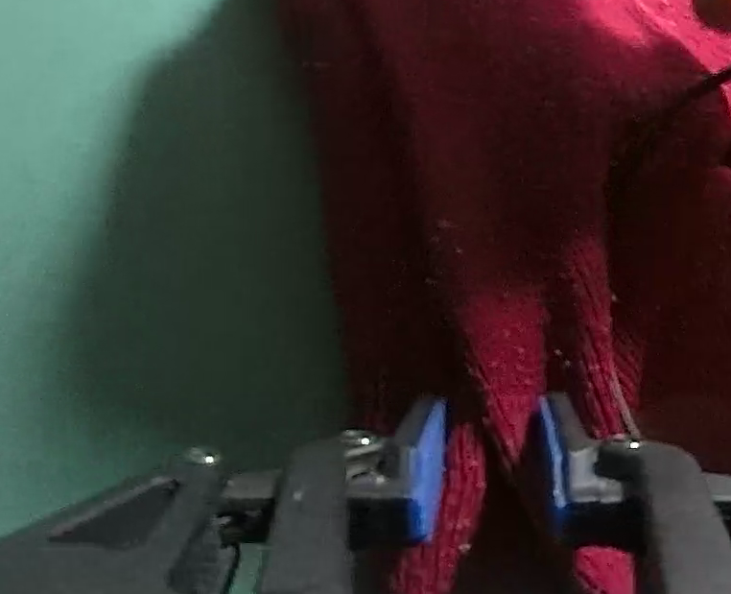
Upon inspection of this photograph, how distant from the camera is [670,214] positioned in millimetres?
211

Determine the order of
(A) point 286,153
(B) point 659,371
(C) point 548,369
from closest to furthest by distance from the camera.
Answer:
(C) point 548,369, (B) point 659,371, (A) point 286,153

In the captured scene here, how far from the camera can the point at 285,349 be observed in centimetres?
18.5

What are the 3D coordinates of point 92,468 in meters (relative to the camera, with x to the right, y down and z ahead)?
(-0.067, 0.041, 0.162)

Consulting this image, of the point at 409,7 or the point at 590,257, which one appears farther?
the point at 409,7

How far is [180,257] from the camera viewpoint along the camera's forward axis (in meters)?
0.19

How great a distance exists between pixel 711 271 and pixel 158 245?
0.17 meters

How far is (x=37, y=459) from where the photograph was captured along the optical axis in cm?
16.0

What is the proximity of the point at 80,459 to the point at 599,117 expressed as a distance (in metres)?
0.17

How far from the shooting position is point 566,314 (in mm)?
172

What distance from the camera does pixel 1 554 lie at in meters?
0.07

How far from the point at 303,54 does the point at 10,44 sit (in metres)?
0.10

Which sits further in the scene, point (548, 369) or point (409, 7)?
point (409, 7)

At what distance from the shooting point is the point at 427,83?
19.7 centimetres

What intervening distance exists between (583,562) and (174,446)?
0.10 m

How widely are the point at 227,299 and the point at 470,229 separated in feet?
0.22

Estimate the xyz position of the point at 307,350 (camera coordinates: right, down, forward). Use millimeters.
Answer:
(-15, 14, 186)

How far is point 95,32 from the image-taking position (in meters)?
0.22

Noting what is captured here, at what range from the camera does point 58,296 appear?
18.0cm

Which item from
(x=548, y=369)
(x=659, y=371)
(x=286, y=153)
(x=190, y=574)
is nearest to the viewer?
(x=190, y=574)

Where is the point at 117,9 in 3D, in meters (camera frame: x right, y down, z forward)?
(-0.092, -0.098, 0.230)

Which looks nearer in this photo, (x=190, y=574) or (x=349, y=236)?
(x=190, y=574)

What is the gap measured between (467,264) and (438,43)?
76 mm
